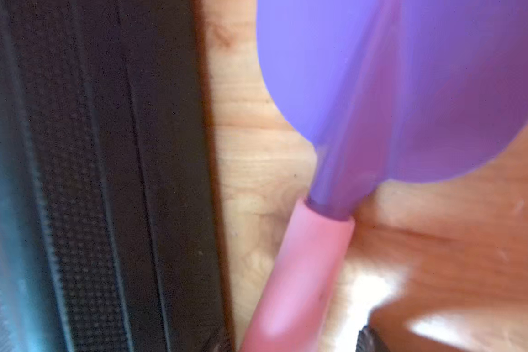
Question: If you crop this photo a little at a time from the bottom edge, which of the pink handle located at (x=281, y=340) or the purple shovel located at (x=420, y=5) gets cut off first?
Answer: the pink handle

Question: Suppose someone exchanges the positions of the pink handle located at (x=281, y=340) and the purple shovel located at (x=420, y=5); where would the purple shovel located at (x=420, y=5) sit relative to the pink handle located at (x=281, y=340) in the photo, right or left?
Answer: left

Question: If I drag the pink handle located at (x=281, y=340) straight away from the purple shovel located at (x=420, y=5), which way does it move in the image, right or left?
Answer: left

